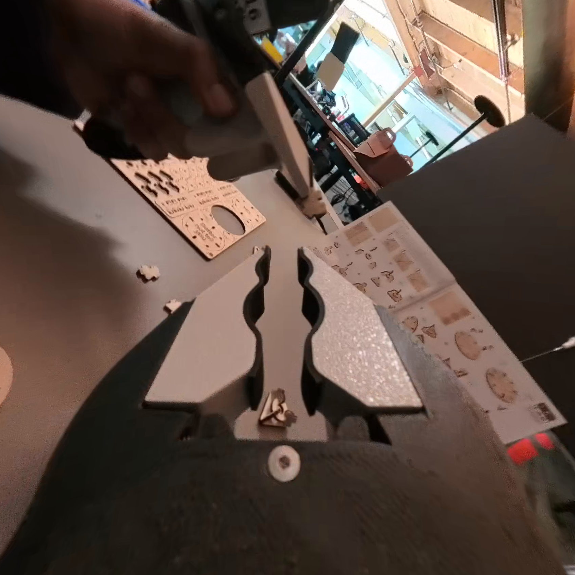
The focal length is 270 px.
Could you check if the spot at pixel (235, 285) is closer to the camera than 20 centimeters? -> yep
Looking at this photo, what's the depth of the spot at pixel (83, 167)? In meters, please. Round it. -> That's 0.24 meters.
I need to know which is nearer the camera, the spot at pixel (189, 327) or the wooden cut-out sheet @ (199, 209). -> That would be the spot at pixel (189, 327).
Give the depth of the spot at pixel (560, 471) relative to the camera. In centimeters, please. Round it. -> The camera is 367 centimeters from the spot at pixel (560, 471).
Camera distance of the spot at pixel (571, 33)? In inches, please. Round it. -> I'd say 97 inches.
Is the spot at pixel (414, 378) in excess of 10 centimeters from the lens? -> nope
